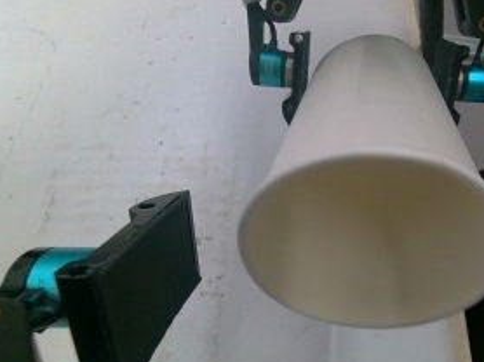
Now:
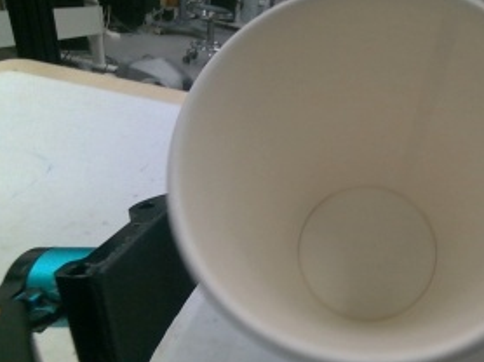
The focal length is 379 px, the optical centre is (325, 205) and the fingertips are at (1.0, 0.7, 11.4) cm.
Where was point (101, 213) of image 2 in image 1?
[126, 91]
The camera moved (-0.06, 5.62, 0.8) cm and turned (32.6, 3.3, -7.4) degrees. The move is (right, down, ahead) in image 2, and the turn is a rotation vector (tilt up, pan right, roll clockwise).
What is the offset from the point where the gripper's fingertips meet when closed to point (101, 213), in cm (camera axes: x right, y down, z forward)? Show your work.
Same point in image 1: (126, 91)
Lens distortion: small
With the camera's turn undone = (126, 91) rotated by (-32.6, -3.3, 7.4) degrees = (105, 285)
Shift in y = 285 - 213 = 72 px
Pixels from centre = 285 - 205 = 80 px
Depth = (focal length * move down - pixels from centre * move ahead) / shift = (379 * 5.62 - 80 * 0.8) / 72 = (2129.98 - 64) / 72 = 2065.98 / 72 = 28.7 cm
Right of the camera ≈ -17.1 cm
Down from the camera ≈ 0.6 cm
From the fingertips = (right, down, depth) - fingertips = (-17.1, 0.6, 28.7) - (1.0, 0.7, 11.4) = (-18.1, -0.1, 17.3) cm
Would closing now pinch that exact spot? no
